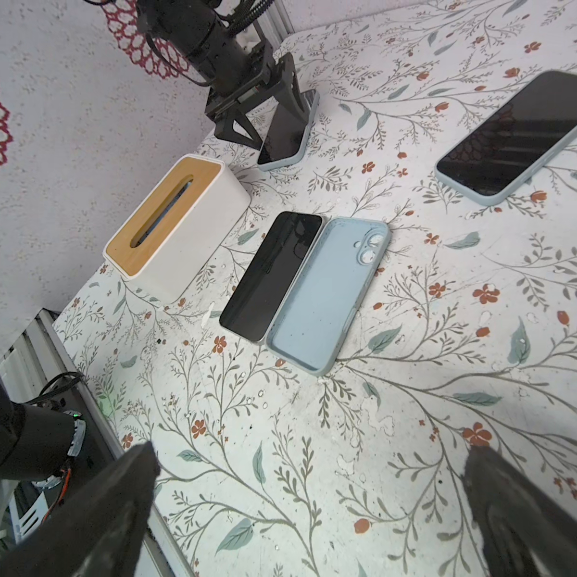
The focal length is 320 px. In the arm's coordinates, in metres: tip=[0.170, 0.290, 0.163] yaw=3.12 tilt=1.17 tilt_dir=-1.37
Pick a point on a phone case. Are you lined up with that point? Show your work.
Phone case: pixel (305, 335)
Spot straight below the gripper: (424, 508)
Gap right in the image ≈ -0.083 m
Gap up in the image ≈ 0.128 m
Image right, in the arm's axes = (cos(yaw), sin(yaw)) = (cos(3.12), sin(3.12)) = (-1.000, 0.022)
Image up, in the arm's axes = (-sin(yaw), cos(yaw)) = (-0.022, -1.000)
Move = gap right × image right + gap up × image up = -0.083 × (-1.000, 0.022) + 0.128 × (-0.022, -1.000) = (0.080, -0.130) m
Goal = tip + move = (0.170, 0.290) + (0.080, -0.130) = (0.250, 0.160) m
Distance to move = √(0.080² + (-0.130)²) = 0.153 m
Lined up (within 0.02 m)? 0.153 ≥ 0.02, so no
